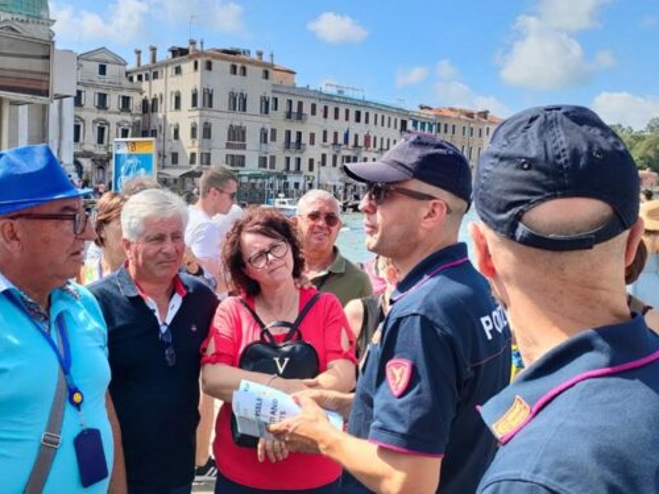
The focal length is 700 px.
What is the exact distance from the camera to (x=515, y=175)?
3.89 ft

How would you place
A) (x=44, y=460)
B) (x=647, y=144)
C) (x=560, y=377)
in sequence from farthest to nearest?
(x=44, y=460) → (x=647, y=144) → (x=560, y=377)

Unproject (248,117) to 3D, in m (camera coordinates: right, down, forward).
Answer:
(-7.19, -11.46, 61.81)

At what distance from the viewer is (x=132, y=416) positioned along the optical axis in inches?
101

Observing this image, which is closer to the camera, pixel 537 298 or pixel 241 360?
pixel 537 298

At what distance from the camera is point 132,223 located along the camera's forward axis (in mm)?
2746

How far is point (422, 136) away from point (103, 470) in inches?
57.5

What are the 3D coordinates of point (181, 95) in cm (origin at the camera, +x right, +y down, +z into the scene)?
(-1270, -1300, 5934)

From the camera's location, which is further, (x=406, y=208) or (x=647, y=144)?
(x=406, y=208)

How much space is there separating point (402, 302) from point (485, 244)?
614mm

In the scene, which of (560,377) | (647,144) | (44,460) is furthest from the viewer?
(44,460)

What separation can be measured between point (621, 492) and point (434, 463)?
0.80 m

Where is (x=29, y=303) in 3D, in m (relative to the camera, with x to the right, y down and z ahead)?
(-0.88, 0.17, 2.01)

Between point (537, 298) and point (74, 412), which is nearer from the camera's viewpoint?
point (537, 298)

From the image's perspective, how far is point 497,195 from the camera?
3.97ft

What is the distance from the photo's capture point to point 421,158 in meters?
2.21

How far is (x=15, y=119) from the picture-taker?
21.9 meters

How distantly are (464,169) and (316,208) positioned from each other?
2.06m

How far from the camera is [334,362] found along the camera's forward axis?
269 centimetres

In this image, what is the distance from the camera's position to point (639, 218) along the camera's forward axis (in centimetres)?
124

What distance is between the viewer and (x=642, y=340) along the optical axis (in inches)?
44.9

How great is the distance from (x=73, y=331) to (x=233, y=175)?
4387 mm

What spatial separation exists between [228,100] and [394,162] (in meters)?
59.5
